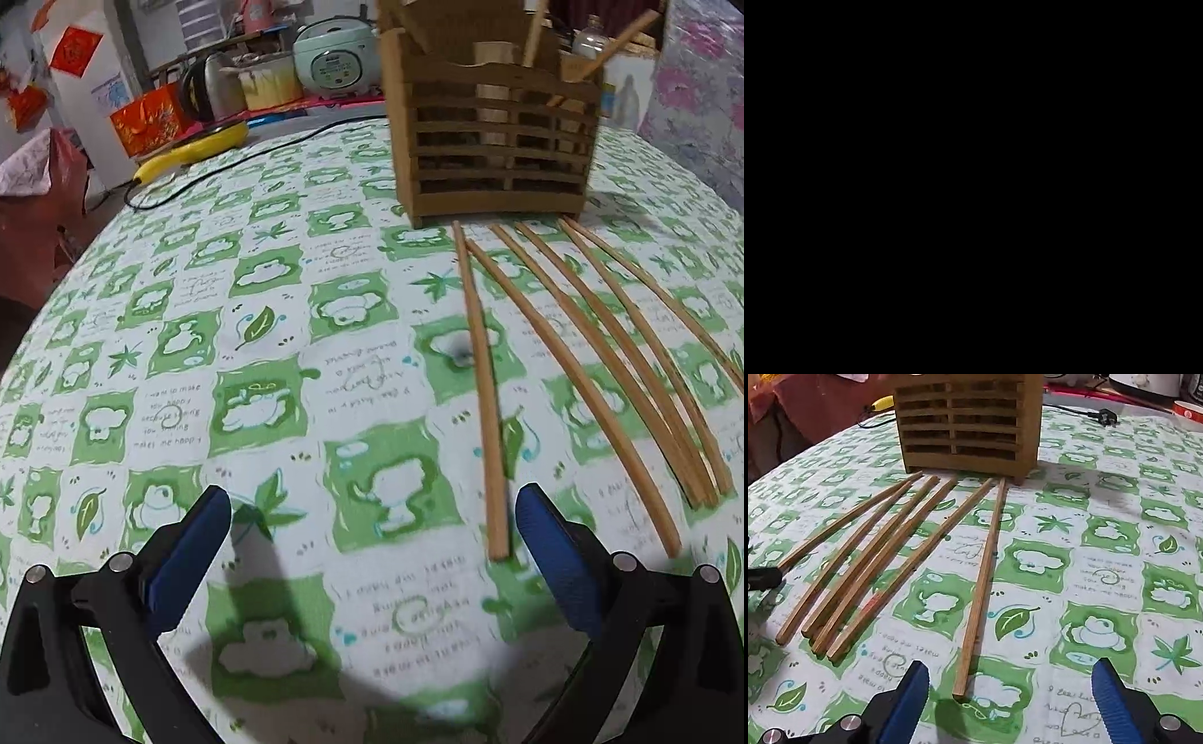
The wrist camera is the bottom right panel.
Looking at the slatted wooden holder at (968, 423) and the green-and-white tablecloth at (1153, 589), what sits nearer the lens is the green-and-white tablecloth.
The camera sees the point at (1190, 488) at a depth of 251 mm.
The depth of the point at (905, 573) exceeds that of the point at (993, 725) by 81 mm.
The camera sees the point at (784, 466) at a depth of 461 mm.
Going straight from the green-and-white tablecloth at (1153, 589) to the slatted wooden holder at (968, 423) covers 214 mm.
